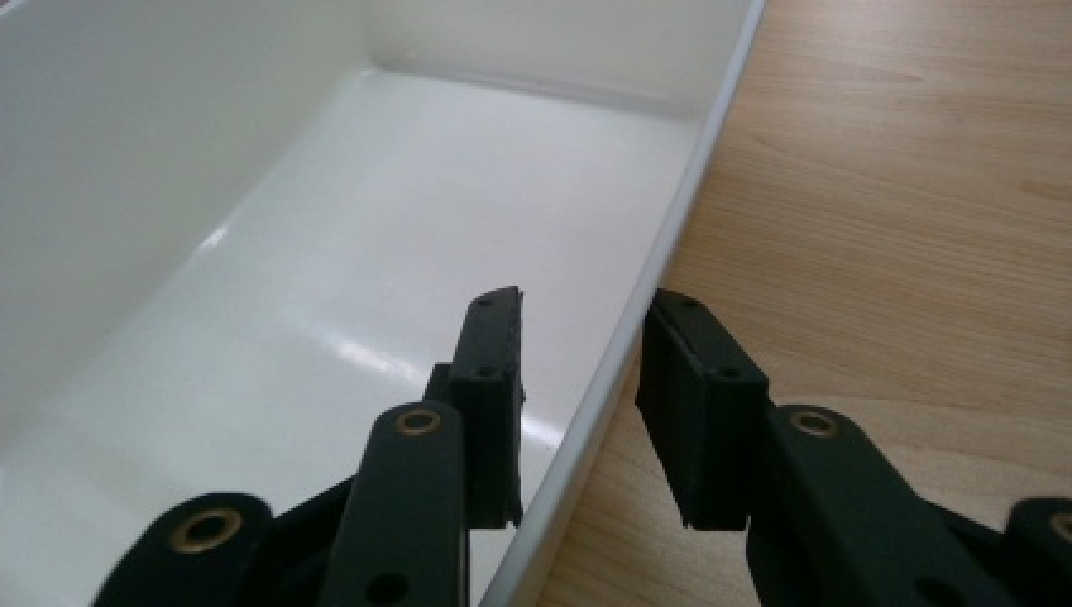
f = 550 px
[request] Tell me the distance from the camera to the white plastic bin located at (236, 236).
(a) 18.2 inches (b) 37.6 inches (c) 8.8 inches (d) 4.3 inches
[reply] (c)
